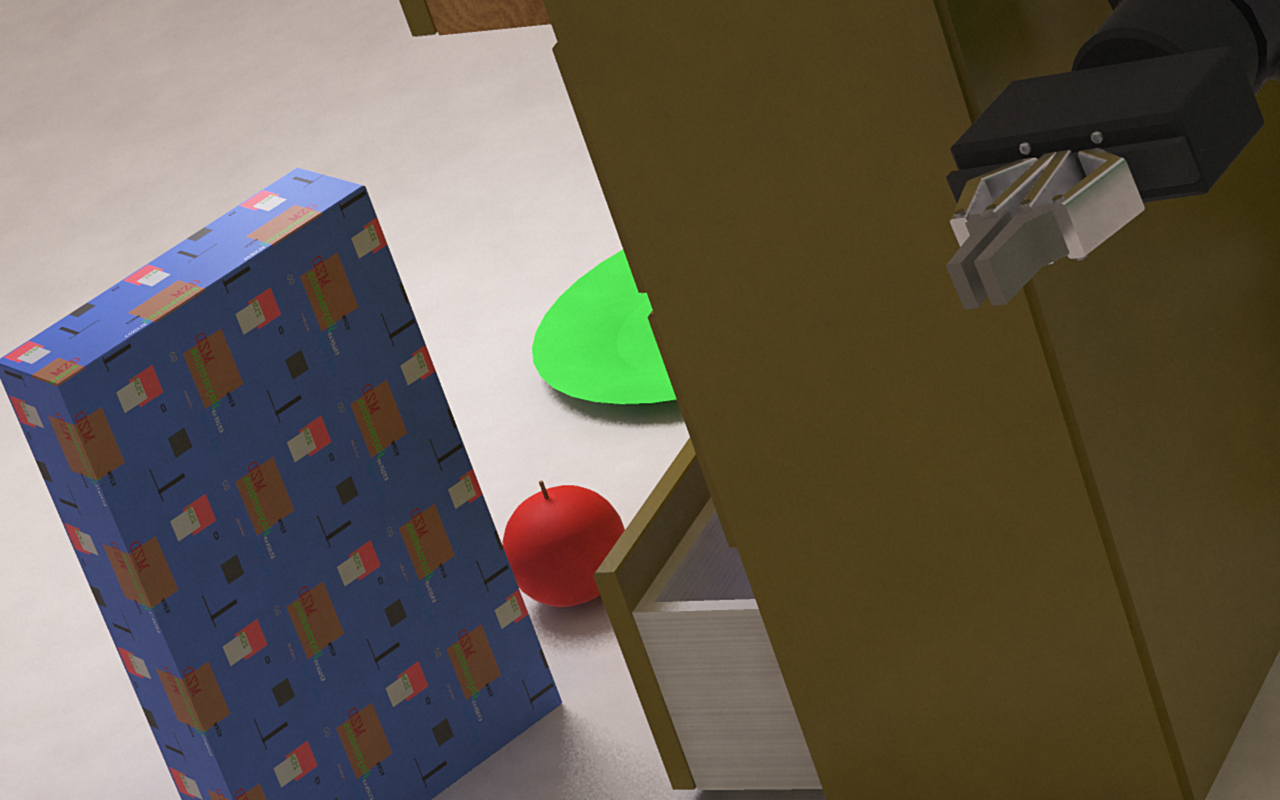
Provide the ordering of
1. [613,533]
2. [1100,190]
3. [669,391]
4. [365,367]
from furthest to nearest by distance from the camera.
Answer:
[669,391], [613,533], [365,367], [1100,190]

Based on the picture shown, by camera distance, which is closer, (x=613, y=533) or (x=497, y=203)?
(x=613, y=533)

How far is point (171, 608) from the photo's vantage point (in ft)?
7.401

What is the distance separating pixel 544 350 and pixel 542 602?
0.277 metres

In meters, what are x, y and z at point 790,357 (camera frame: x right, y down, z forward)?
(0.066, -0.019, 2.106)

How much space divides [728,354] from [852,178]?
12.0cm

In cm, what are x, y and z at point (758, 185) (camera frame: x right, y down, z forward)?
(5.1, -9.1, 206.1)

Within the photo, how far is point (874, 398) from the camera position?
210.0 cm

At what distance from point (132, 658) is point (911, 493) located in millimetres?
411

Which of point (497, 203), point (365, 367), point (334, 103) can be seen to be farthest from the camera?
point (334, 103)

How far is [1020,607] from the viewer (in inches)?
83.96

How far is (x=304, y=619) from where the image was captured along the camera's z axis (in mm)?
2305

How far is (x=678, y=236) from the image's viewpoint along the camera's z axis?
209.3 centimetres

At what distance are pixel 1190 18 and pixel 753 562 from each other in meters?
0.363

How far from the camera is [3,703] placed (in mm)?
2597

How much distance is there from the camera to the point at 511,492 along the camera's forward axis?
8.611ft

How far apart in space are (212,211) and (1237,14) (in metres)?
1.219

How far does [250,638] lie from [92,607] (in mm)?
391

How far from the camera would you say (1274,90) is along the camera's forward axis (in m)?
2.284

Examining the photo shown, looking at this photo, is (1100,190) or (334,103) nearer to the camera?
(1100,190)

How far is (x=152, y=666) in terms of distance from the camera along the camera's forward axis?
7.502 ft

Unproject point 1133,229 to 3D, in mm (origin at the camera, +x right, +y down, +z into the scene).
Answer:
(218, -75, 2130)
